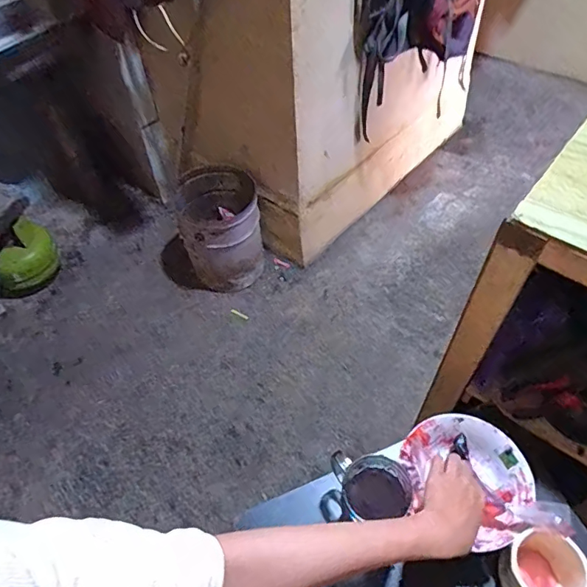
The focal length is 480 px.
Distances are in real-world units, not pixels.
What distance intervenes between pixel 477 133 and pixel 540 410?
73.22 inches

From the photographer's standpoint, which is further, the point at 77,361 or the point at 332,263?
the point at 332,263

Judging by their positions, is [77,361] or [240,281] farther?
[240,281]

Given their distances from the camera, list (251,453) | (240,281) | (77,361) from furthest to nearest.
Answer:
(240,281)
(77,361)
(251,453)

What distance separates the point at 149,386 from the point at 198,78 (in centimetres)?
104.8

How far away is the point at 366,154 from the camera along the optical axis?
1.74m

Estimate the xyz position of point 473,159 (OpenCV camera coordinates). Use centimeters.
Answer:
(79.5, -59.0, 213.0)

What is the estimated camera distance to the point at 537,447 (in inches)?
56.27

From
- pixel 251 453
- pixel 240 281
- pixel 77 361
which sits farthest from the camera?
pixel 240 281

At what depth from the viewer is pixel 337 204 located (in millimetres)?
1772

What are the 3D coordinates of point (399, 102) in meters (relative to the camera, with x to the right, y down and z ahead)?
(0.371, -0.672, 1.696)

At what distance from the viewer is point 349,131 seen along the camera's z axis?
1.61 meters

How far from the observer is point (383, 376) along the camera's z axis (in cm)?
147.1

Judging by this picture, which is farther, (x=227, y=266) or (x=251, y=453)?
(x=227, y=266)

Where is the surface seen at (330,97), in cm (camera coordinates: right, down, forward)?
(11.2, -59.0, 145.5)

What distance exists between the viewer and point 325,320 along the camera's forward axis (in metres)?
1.64

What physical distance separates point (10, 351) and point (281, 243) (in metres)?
0.93

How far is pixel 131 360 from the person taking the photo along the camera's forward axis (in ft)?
4.99

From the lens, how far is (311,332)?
161.2cm

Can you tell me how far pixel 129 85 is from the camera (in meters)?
1.53

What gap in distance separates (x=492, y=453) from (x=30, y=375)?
137.9 centimetres

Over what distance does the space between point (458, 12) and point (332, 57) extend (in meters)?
0.55

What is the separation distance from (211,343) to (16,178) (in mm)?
1010
